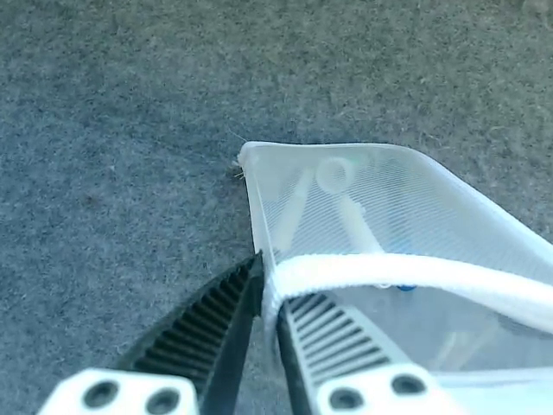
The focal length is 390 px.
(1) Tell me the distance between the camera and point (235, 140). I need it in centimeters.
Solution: 29.7 centimeters
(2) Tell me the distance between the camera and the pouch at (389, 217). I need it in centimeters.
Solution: 25.5 centimeters
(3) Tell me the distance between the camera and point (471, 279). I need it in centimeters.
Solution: 12.2 centimeters
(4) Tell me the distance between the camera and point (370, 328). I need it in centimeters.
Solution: 9.7 centimeters
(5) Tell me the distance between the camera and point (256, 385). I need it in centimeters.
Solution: 26.7 centimeters
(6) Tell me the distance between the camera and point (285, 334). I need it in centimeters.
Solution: 10.5 centimeters
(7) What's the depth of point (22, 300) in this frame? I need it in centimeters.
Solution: 27.0 centimeters
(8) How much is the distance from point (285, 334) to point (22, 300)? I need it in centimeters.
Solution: 24.3 centimeters
